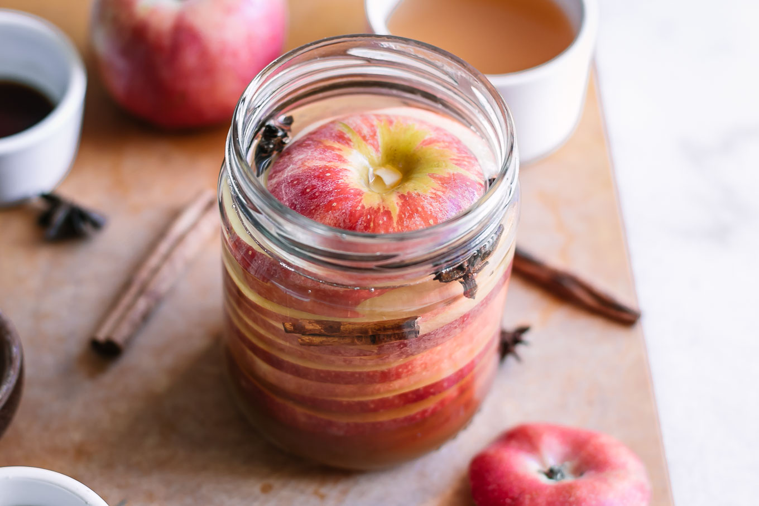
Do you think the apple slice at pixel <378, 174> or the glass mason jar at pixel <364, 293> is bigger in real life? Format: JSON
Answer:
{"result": "glass mason jar"}
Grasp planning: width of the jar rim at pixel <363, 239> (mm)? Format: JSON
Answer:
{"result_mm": 80}
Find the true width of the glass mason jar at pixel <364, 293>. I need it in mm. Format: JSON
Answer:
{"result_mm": 85}
